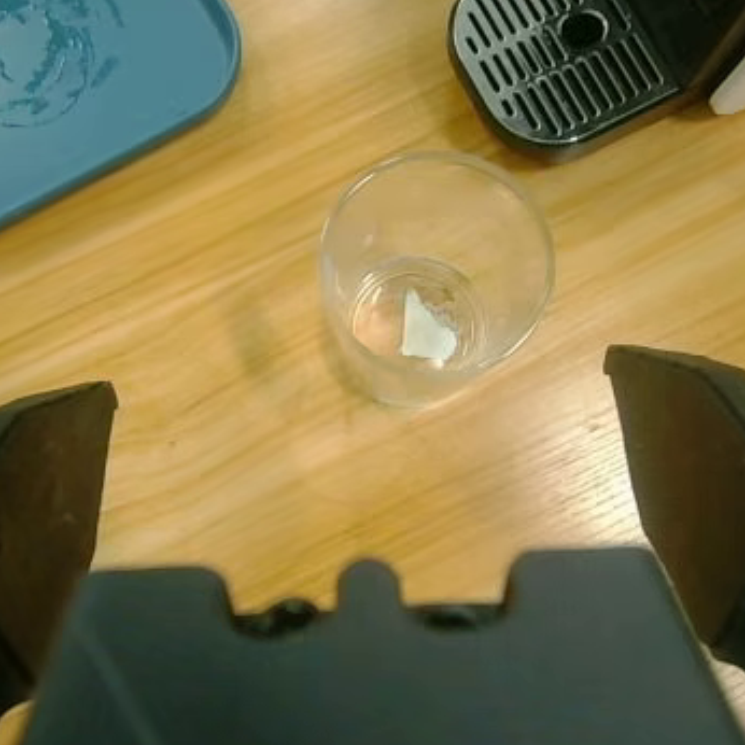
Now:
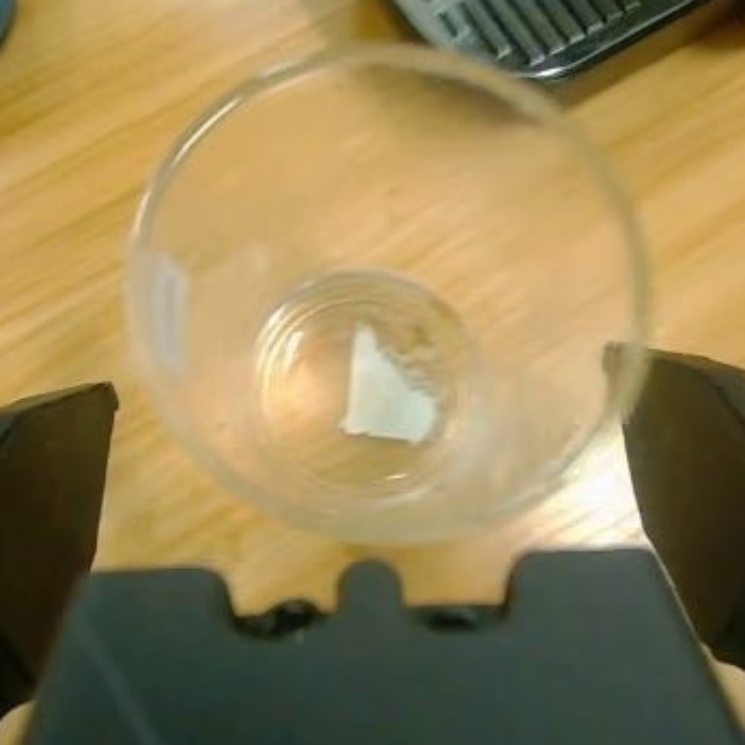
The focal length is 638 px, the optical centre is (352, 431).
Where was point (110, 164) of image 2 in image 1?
[291, 179]
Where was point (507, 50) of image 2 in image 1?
[542, 125]
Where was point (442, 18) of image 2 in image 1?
[504, 103]
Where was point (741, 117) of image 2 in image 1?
[699, 167]
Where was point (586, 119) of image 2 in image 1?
[589, 167]
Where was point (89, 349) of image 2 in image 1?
[274, 292]
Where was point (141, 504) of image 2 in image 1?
[301, 387]
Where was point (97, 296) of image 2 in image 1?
[280, 260]
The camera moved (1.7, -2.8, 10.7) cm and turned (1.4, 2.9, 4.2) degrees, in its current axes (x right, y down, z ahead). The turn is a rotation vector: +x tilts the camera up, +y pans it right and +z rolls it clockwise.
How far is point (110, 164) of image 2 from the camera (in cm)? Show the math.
Match in image 1: (291, 179)
Lens distortion: small
Corrected for the turn = (291, 179) rotated by (-1.4, -2.9, -4.2) degrees = (241, 201)
Disparity in x = 241 − 110 = 131 px
Pixels from centre = 241 − 352 = -111 px
Depth = (focal length × move right − pixels from centre × move ahead) ÷ disparity = (638 × 1.7 − (-111) × 10.7) ÷ 131 = (1084.6 − (-1187.7)) ÷ 131 = 2272.3 ÷ 131 = 17.3 cm
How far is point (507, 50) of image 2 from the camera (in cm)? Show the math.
Match in image 1: (542, 125)
Lens distortion: small
Corrected for the turn = (542, 125) rotated by (-1.4, -2.9, -4.2) degrees = (484, 136)
Disparity in y = 136 − 50 = 86 px
Pixels from centre = 136 − 431 = -295 px
Depth = (focal length × move down − pixels from centre × move ahead) ÷ disparity = (638 × (-2.8) − (-295) × 10.7) ÷ 86 = (-1786.4 − (-3156.5)) ÷ 86 = 1370.1 ÷ 86 = 15.9 cm
